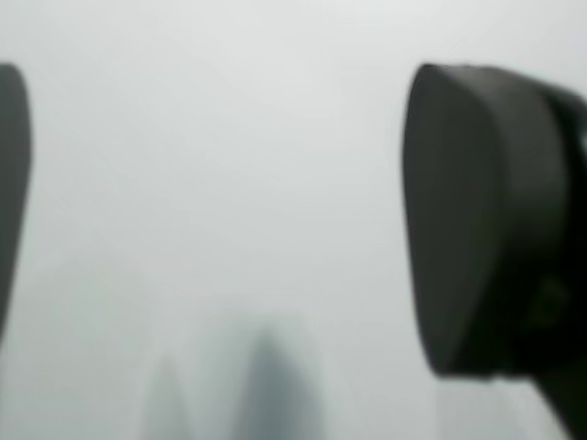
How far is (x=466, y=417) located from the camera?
6.94 inches

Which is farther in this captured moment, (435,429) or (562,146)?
(435,429)

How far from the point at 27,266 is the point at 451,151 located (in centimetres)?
11.6

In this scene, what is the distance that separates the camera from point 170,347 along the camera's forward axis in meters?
0.172

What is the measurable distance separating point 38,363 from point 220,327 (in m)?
0.043

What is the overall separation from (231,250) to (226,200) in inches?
0.47

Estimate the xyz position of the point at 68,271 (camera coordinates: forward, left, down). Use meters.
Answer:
(0.171, 0.054, 0.012)

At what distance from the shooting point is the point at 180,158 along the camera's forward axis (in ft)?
0.577

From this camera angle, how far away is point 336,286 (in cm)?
17.6

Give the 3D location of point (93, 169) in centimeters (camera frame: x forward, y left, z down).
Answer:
(17.4, 4.9, -1.2)

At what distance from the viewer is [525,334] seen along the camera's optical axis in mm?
85

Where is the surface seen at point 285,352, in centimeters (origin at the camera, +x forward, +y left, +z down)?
(17.4, 0.3, 3.0)

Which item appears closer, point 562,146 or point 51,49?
point 562,146

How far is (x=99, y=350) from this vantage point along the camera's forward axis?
0.558 feet

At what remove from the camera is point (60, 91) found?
175 millimetres

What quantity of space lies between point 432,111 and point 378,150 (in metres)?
0.084

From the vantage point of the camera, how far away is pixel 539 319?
83mm

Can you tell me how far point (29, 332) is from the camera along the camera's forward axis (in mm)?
169

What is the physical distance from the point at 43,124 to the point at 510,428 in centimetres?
13.0

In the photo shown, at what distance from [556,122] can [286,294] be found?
0.104 meters
